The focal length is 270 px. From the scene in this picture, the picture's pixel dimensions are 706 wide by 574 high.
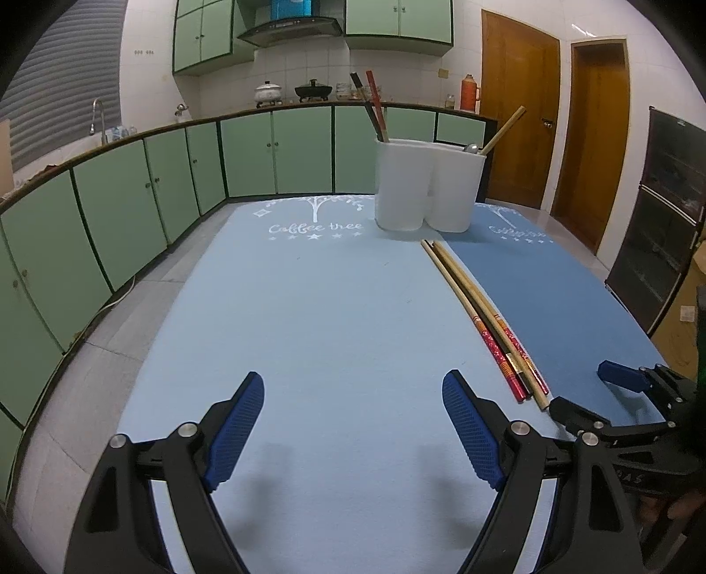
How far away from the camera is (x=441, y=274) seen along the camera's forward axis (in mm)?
281

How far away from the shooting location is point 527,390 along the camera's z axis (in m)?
0.159

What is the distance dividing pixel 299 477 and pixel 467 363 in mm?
142

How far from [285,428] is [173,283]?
132.5cm

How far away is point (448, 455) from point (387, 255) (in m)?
0.225

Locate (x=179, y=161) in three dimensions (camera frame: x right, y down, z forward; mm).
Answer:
(-1113, -891, 1305)

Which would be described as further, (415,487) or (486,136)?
(486,136)

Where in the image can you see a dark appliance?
[662,212]

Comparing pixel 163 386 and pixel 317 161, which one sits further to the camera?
pixel 317 161

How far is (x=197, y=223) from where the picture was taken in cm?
172.4

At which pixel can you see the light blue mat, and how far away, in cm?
(309, 318), 22.5 cm

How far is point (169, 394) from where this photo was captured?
157mm

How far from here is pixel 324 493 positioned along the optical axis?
4.62 inches

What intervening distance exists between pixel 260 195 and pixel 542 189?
2779 mm

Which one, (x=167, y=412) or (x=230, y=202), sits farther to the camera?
(x=230, y=202)

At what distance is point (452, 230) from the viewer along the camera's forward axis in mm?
369

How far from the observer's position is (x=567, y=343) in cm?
19.8

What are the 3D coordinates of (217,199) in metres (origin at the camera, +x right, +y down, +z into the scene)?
(-1.093, -0.811, 1.884)

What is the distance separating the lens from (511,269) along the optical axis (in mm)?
296
